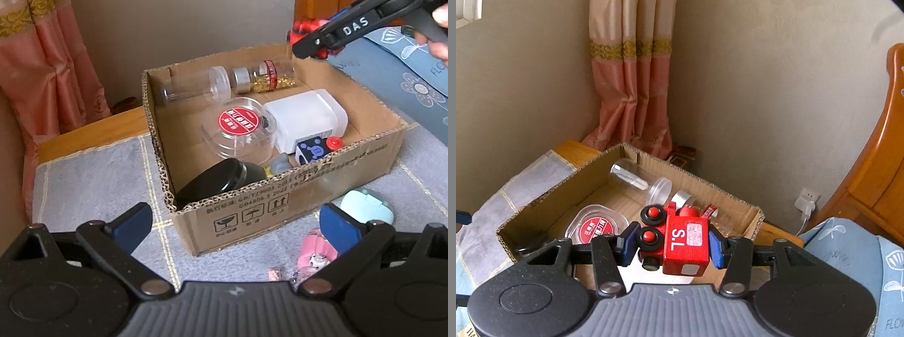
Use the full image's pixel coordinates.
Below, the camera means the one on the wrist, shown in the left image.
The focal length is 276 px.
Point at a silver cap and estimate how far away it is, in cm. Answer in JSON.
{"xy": [242, 80], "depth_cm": 39.2}
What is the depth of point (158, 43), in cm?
86.6
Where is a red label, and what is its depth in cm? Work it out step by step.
Pixel: (237, 128)
Opposite edges: (218, 121), (261, 121)
Apparent span = 261 - 218 = 43 px
Physical span ≈ 4.7 cm
Distance = focal length × physical span / apparent span = 276 × 4.7 / 43 = 30.2 cm
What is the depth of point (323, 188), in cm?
24.9
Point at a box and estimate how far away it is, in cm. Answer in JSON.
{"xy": [368, 155], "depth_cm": 24.7}
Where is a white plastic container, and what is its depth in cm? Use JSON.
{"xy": [304, 119], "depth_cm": 29.7}
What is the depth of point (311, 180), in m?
0.23
